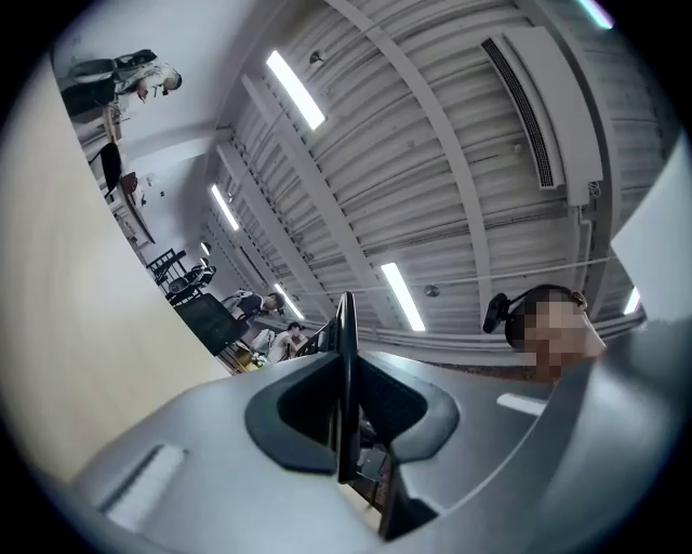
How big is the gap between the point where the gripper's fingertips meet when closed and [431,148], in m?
2.183

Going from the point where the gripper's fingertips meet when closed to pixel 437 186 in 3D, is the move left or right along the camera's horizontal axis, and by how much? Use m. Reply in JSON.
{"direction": "right", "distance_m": 1.096}

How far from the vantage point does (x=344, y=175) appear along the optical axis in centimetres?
215.5

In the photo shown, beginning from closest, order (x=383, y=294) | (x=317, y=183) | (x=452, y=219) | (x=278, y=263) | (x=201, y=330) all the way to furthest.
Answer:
(x=201, y=330) < (x=452, y=219) < (x=317, y=183) < (x=383, y=294) < (x=278, y=263)

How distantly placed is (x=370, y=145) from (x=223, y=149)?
3.297m

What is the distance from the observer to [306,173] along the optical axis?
2.142 metres

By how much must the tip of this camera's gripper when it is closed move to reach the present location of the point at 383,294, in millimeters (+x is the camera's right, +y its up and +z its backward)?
(744, -343, -2965)

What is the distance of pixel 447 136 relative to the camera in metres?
1.117

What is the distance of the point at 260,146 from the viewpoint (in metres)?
2.461

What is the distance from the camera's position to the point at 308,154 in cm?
214.8

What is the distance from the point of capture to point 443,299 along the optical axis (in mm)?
2486

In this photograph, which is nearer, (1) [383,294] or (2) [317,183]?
(2) [317,183]

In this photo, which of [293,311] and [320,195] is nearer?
[320,195]

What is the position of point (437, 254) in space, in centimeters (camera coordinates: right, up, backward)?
(133.3, 28.0, -214.3)

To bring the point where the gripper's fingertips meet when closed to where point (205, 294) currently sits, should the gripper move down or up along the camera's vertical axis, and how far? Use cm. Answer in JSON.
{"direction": "down", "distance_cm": 11.8}

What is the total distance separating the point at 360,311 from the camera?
12.778ft

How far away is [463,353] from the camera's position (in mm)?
2280

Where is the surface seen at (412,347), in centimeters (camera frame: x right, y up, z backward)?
(136.8, -147.8, -297.2)

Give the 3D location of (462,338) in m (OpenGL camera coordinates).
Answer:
(1.892, -1.026, -2.188)

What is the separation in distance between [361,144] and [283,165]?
153.6cm

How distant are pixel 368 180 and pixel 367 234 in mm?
834

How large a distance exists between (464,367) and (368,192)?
3.177m

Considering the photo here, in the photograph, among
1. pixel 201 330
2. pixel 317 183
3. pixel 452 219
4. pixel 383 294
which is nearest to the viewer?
pixel 201 330

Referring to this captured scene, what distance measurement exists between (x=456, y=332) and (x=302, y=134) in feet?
14.425

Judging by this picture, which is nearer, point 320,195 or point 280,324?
point 320,195

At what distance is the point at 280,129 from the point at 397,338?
416.4cm

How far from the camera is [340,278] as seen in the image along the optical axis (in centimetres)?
359.7
